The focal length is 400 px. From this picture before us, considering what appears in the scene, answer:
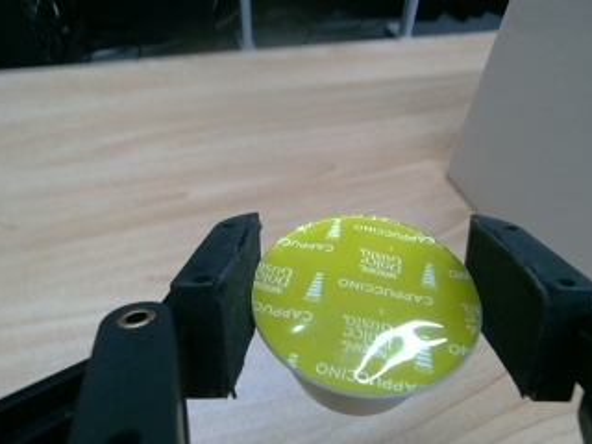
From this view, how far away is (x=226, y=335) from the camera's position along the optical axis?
0.074 meters

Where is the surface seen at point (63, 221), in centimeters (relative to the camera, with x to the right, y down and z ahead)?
(-13.0, 0.0, 23.5)

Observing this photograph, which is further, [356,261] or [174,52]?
[174,52]

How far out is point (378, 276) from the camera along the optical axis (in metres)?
0.089

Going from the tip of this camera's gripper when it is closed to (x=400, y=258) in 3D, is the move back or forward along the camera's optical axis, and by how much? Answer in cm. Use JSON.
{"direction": "back", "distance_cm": 2.0}

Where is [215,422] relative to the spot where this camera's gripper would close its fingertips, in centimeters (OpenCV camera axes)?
(-5.0, 7.4, 5.3)

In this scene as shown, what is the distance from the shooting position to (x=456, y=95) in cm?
34.0

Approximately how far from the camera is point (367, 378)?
0.245ft

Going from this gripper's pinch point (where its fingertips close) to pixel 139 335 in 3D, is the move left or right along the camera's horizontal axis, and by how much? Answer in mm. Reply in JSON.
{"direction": "left", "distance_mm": 42}

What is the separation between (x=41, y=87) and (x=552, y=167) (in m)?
0.358

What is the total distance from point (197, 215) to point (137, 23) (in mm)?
1554

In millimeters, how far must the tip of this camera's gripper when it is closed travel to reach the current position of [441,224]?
146

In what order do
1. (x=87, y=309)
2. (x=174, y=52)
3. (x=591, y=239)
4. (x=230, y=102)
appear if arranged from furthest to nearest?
(x=174, y=52) → (x=230, y=102) → (x=87, y=309) → (x=591, y=239)

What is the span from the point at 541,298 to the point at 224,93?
0.302 metres

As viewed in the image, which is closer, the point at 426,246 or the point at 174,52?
the point at 426,246

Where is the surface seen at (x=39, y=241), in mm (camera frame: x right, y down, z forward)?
(-138, 11, 225)

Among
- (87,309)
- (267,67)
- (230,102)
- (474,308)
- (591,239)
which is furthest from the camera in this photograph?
(267,67)

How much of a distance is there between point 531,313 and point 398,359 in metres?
0.026

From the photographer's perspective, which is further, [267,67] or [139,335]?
[267,67]

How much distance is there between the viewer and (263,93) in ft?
1.082

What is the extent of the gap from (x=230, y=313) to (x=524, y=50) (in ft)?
0.632

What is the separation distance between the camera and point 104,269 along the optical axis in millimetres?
214

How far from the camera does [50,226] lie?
233 mm

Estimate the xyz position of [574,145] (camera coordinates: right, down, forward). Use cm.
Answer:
(12.5, -3.4, 17.0)

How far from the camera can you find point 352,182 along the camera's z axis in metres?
0.263

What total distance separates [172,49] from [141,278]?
1.641 m

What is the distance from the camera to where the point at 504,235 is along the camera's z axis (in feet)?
0.274
